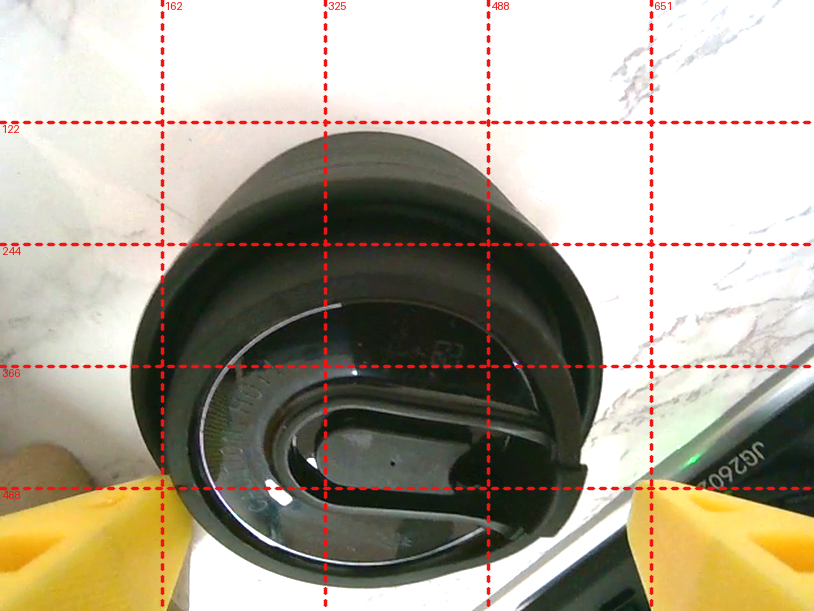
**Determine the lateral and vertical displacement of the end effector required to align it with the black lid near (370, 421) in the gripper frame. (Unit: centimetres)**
left by 0.6, up by 2.1

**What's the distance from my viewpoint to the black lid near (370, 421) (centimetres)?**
8.2

